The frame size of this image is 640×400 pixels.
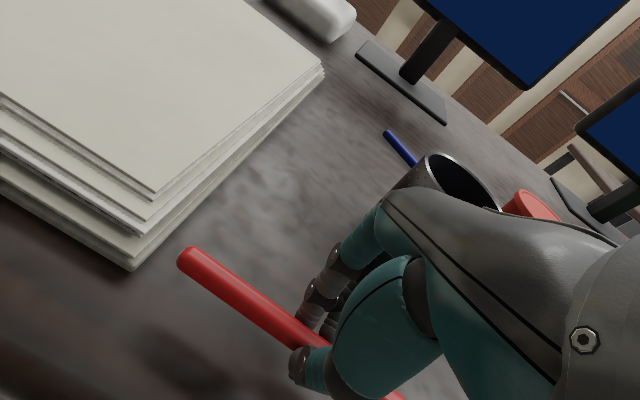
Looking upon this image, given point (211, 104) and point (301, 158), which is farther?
point (301, 158)

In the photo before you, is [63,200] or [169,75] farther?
[169,75]

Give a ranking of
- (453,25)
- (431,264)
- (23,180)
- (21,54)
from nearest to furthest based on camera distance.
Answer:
(431,264) < (23,180) < (21,54) < (453,25)

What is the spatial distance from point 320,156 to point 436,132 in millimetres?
397

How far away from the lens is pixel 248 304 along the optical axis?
0.533 ft

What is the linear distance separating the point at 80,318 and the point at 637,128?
1.083m

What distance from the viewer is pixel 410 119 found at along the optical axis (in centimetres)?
62.4

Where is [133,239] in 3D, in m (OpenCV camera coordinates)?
(-0.104, 0.022, 0.177)

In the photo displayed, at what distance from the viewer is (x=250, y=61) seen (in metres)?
0.346

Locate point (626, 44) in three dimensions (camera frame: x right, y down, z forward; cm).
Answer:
(272.7, -138.3, 281.9)

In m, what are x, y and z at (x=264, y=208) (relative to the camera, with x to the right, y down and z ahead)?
(-0.046, 0.007, 0.265)

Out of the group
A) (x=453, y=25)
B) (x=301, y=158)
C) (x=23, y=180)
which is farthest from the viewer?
(x=453, y=25)

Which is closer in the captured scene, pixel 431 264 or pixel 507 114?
pixel 431 264

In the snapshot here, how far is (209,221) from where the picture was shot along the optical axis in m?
0.228

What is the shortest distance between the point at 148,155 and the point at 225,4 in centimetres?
30.9

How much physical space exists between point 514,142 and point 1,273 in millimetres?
4155

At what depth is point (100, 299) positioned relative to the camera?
0.535 ft

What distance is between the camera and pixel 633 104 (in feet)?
2.396

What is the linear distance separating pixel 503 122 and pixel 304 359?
4.236m

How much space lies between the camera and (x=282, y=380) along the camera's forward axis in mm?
186

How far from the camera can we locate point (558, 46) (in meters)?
0.627

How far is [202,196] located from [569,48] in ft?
2.493

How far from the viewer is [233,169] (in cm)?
26.8
